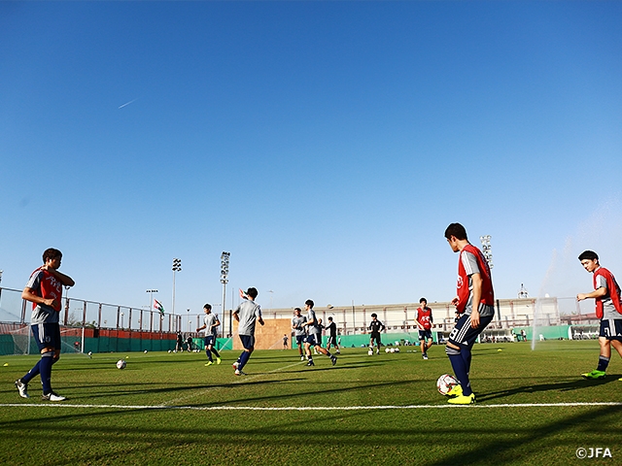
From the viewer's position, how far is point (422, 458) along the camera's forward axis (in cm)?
305

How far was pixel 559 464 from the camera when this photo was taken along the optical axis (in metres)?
2.87

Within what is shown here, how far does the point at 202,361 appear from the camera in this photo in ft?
59.5

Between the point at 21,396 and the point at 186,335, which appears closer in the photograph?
the point at 21,396

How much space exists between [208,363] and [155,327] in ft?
119

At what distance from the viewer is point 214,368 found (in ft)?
43.1

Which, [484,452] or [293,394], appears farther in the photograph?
[293,394]

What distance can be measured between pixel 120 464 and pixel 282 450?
3.70 feet

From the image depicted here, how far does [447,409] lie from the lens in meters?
4.80

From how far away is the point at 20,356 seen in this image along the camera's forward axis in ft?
84.5

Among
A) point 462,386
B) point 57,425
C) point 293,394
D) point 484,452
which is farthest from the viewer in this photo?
point 293,394

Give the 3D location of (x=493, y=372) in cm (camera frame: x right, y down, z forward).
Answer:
(378, 289, 925)

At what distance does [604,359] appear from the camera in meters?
7.69

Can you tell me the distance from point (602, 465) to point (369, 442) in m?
1.56

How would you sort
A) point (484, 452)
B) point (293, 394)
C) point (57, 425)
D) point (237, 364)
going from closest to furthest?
point (484, 452)
point (57, 425)
point (293, 394)
point (237, 364)

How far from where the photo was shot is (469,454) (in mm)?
3107

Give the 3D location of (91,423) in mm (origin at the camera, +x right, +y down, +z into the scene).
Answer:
(-2182, 1901, 4438)

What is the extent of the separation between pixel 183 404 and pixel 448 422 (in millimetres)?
3269

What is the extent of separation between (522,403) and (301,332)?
454 inches

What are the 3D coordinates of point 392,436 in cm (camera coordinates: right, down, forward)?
(66, 167, 365)

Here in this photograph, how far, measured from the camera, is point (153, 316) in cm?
4853

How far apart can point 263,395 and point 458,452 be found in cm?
368

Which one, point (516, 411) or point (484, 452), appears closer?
point (484, 452)
